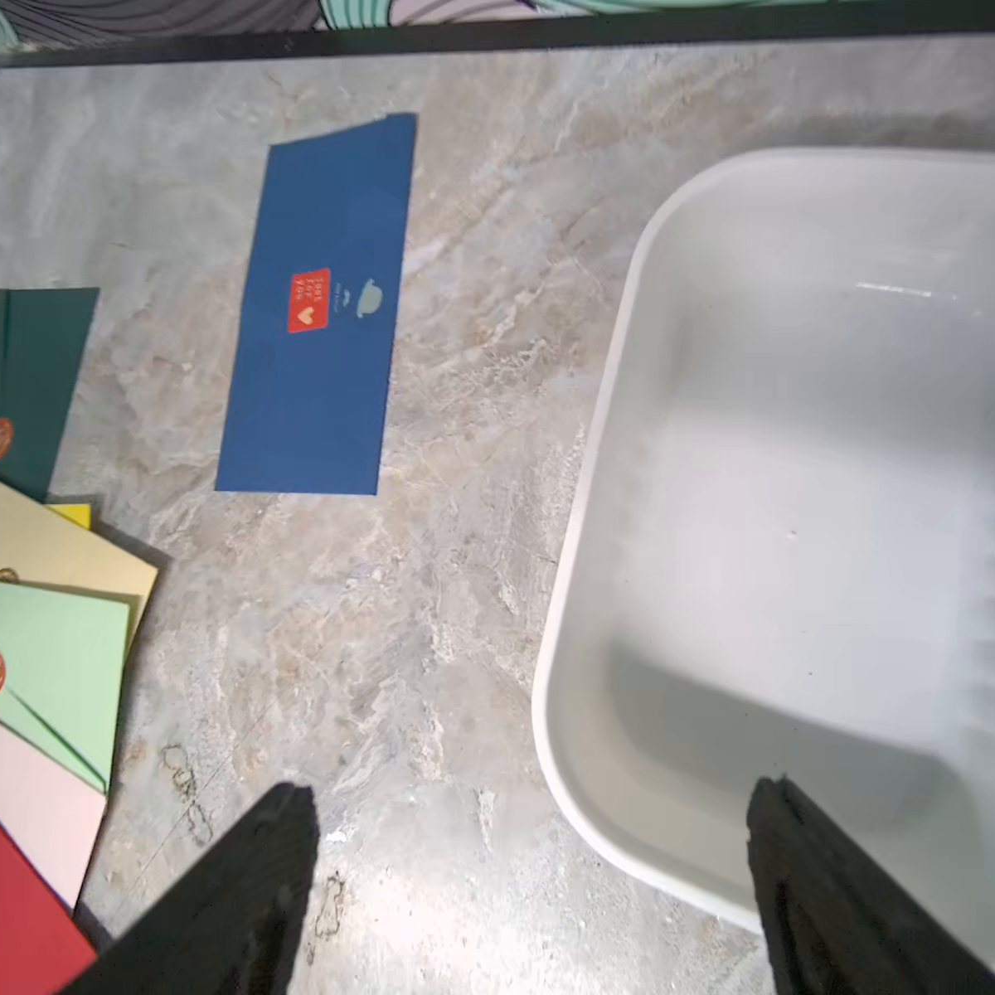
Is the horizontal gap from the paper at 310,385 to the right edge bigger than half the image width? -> yes
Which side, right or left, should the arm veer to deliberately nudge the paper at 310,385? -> left
